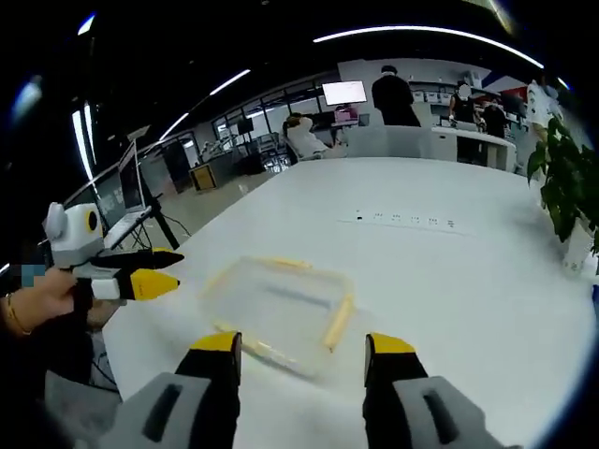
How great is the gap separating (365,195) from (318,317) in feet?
1.219

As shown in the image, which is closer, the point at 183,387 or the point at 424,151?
the point at 183,387

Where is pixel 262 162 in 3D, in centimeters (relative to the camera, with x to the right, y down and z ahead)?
(-89.1, -176.2, 428.4)

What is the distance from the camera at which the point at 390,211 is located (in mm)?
413

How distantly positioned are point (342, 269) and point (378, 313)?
102 millimetres

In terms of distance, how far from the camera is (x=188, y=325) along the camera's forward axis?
0.279 metres

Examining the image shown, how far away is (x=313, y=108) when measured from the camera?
410.3cm

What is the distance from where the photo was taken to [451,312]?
18.9 centimetres

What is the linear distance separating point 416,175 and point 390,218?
0.293 m

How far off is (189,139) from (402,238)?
634.7 centimetres

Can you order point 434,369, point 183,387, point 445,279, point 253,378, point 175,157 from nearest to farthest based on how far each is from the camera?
point 183,387, point 434,369, point 253,378, point 445,279, point 175,157

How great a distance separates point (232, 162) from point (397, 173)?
4.518 meters

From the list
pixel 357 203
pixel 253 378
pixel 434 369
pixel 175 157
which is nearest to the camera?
pixel 434 369

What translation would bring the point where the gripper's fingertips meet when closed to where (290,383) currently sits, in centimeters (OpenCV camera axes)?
(-2.3, 11.2, 5.3)

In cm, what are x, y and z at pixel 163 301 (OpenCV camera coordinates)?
(-30.6, 14.2, 34.4)

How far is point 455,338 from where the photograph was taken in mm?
160

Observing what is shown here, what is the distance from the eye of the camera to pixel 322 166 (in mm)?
838

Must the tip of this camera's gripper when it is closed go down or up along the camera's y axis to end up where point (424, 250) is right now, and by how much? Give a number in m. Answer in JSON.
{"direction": "up", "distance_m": 0.034}

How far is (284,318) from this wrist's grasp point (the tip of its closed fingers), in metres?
0.150

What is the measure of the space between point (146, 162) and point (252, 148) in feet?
10.146

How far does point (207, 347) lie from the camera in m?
0.082

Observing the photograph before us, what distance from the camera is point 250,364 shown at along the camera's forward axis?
21.0 centimetres

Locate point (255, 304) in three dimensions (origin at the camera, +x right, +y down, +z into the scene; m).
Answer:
(-0.071, 0.106, 0.295)

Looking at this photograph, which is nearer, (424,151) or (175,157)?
(424,151)

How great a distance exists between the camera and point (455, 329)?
0.169m

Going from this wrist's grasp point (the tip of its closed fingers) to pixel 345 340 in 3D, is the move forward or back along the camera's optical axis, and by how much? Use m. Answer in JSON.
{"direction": "forward", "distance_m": 0.085}

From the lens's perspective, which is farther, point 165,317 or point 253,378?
point 165,317
